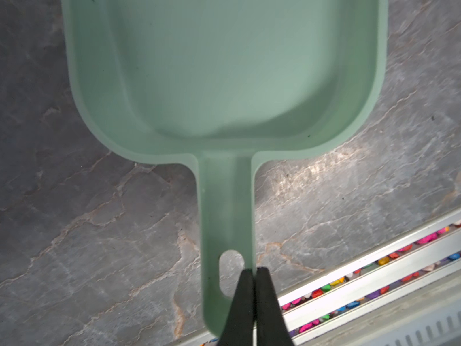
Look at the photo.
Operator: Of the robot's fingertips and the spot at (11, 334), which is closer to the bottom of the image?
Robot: the spot at (11, 334)
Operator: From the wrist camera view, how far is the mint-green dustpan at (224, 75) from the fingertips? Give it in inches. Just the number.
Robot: 4
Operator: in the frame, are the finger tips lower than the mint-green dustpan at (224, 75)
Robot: yes
